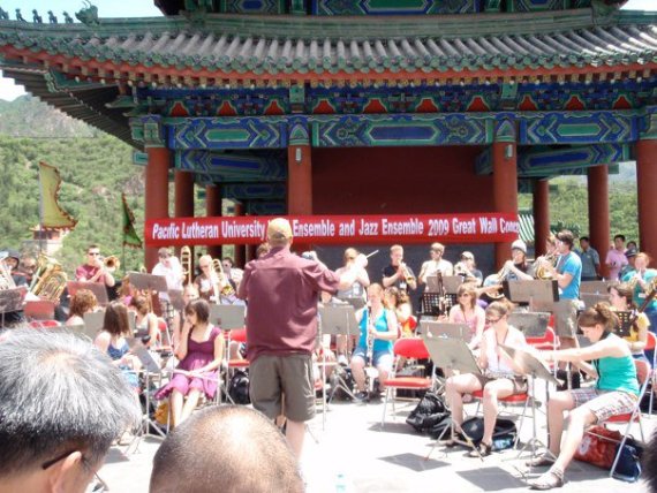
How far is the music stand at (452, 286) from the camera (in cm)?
1155.5
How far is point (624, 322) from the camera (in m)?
8.141
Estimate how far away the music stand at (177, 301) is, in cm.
1109.4
